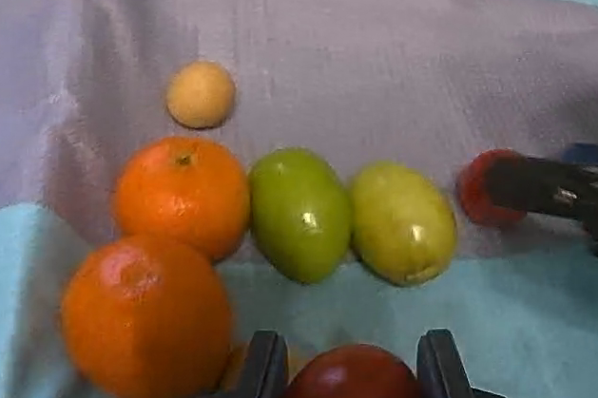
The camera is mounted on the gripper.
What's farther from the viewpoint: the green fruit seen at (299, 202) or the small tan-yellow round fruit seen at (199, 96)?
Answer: the small tan-yellow round fruit
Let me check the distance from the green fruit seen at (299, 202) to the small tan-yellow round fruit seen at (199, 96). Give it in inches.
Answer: ~2.6 inches
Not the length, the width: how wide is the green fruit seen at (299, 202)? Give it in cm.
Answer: ~3.2 centimetres
